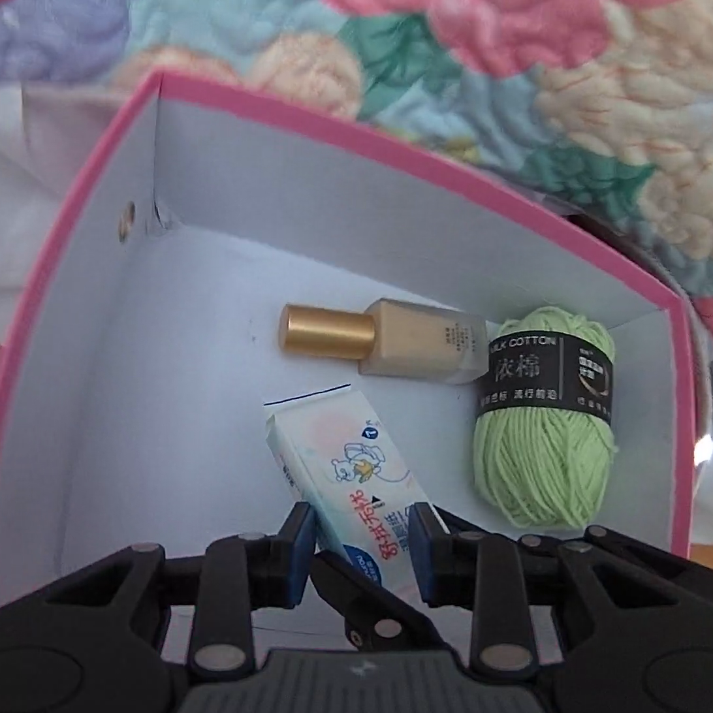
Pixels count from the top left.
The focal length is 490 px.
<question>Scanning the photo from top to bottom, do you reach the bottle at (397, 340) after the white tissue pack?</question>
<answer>No.</answer>
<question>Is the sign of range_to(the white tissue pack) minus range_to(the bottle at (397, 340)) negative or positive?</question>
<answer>Negative.</answer>
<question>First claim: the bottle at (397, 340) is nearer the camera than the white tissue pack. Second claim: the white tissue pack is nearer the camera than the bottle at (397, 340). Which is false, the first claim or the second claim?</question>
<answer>The first claim.</answer>
